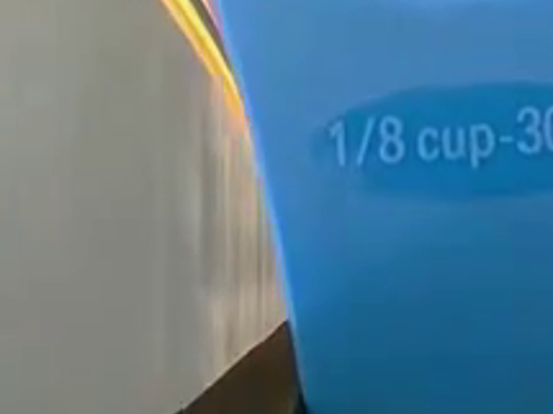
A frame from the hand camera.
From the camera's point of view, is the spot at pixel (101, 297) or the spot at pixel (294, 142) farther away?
The spot at pixel (101, 297).
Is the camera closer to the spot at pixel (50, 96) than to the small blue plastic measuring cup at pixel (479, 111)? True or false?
False.
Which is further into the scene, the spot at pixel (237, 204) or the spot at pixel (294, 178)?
The spot at pixel (237, 204).
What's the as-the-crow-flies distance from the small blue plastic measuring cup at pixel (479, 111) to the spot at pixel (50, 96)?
0.19 m.
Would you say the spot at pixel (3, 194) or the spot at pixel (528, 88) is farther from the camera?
The spot at pixel (3, 194).
